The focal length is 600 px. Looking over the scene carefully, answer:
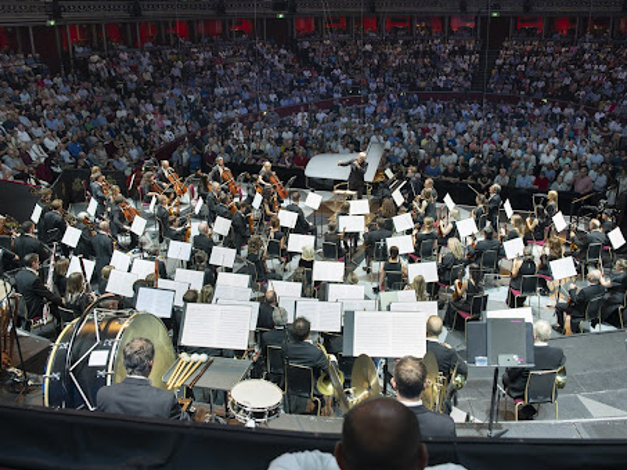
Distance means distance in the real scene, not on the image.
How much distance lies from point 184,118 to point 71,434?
2180 centimetres

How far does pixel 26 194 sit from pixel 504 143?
551 inches

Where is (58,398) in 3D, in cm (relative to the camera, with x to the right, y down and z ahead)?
(-233, 150, 562)

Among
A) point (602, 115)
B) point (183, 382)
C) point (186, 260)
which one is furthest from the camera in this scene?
point (602, 115)

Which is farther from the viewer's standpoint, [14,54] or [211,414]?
[14,54]

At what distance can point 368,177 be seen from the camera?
16783 millimetres

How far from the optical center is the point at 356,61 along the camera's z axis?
32.9m

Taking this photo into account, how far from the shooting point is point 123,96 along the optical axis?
24.3 metres

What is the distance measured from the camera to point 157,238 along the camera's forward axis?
14587 millimetres

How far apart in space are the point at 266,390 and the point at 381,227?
23.6 ft

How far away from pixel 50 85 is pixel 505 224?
17.2 meters

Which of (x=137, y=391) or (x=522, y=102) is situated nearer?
(x=137, y=391)

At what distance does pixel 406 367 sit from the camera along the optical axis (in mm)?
4166

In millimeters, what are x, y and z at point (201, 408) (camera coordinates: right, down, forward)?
(-1227, 1902, 6703)

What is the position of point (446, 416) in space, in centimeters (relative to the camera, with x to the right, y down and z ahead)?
(93, 127, 426)

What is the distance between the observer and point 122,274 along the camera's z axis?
8663 mm

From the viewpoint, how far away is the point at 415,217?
13.2 meters

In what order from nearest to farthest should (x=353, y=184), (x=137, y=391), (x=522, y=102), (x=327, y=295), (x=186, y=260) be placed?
(x=137, y=391)
(x=327, y=295)
(x=186, y=260)
(x=353, y=184)
(x=522, y=102)

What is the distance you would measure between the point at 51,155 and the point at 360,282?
10.8m

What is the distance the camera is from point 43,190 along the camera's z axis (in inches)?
519

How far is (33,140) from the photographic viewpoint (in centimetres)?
1801

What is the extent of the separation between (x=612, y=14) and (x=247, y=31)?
808 inches

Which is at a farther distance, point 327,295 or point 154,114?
point 154,114
